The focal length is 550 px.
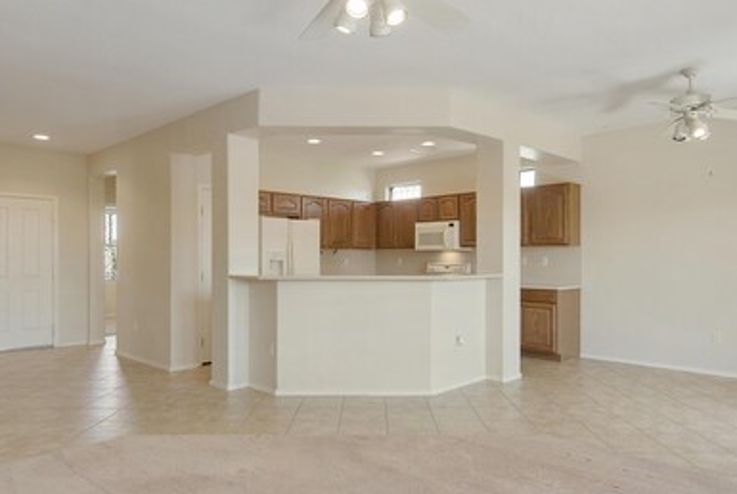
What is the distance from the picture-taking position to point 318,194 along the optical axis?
814 centimetres

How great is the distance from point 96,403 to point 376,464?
9.11 ft

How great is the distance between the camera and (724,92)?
484 cm

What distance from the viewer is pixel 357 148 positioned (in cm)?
723

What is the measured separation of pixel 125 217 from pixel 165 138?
136 cm

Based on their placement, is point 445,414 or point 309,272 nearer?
point 445,414

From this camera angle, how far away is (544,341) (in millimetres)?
6450

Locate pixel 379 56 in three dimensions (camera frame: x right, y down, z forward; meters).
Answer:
(0.09, -1.38, 4.08)

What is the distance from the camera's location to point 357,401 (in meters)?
4.59

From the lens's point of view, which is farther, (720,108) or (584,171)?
(584,171)

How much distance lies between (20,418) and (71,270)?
402 centimetres

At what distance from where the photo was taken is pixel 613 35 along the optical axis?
3697 millimetres

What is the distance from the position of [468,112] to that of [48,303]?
6197 millimetres

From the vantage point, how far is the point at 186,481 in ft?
9.58

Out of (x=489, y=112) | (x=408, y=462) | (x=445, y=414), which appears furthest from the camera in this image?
(x=489, y=112)

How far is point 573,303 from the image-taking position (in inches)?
259

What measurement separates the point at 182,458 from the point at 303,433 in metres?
0.83

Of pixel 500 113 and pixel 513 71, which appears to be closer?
pixel 513 71

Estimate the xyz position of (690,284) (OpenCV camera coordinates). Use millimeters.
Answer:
(3459, 414, 5805)

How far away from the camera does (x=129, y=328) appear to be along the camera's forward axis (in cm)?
682

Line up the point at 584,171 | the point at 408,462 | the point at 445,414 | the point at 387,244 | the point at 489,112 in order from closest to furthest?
1. the point at 408,462
2. the point at 445,414
3. the point at 489,112
4. the point at 584,171
5. the point at 387,244

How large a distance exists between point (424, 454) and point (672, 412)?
2.26 m

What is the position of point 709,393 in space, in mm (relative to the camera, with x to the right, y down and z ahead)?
(3082, 1333, 4822)
